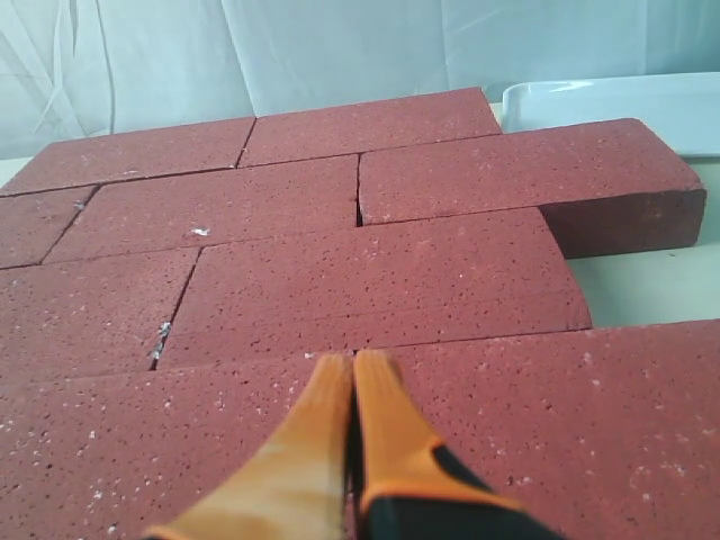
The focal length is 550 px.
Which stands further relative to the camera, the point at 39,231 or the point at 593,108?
the point at 593,108

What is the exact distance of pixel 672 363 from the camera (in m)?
0.260

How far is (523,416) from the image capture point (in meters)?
0.248

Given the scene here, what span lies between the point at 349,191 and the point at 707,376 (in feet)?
0.877

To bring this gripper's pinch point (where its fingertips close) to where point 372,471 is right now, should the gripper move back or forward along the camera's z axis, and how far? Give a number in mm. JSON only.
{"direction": "back", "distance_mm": 45}

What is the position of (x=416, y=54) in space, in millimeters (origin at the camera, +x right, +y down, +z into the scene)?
(70, -228, 658)

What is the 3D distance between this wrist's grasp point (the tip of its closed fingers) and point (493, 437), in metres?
0.145

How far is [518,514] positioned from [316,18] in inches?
25.55

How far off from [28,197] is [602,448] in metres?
0.506

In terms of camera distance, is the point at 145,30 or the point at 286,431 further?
the point at 145,30

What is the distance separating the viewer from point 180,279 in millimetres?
371

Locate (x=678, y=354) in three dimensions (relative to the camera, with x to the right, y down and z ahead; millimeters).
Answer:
(151, 50, 263)

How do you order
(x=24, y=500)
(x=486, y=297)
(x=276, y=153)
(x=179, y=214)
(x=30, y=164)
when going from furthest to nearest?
(x=30, y=164)
(x=276, y=153)
(x=179, y=214)
(x=486, y=297)
(x=24, y=500)

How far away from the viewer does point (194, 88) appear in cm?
69.6

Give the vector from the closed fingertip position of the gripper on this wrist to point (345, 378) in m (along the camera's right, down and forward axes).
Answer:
(-0.002, -0.008, -0.019)

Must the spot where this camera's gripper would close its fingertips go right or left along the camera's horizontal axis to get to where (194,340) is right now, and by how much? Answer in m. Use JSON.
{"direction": "left", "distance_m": 0.093}

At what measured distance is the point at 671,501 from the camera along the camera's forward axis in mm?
210

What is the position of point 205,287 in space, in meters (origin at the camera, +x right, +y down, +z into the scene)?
(-0.098, 0.026, 0.358)

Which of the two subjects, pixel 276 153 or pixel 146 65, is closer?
pixel 276 153

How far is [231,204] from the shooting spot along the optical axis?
0.447 metres

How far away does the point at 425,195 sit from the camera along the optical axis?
415 mm

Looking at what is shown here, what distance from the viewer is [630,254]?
403mm

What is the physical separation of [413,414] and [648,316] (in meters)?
0.316

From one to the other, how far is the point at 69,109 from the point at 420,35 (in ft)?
1.498

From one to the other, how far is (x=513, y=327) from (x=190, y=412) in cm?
17.0

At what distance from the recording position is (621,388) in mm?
253

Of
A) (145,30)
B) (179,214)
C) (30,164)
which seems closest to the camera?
(179,214)
